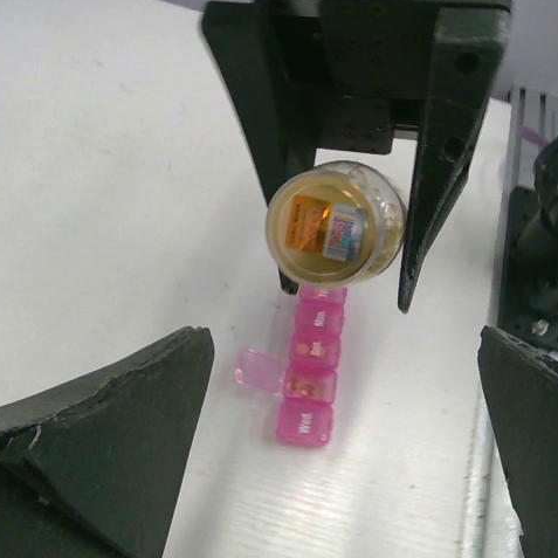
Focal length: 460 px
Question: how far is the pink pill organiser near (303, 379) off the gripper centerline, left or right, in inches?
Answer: Approximately 1.2 in left.

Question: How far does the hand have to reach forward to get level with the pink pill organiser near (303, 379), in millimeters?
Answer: Roughly 84 mm ahead of the tips.

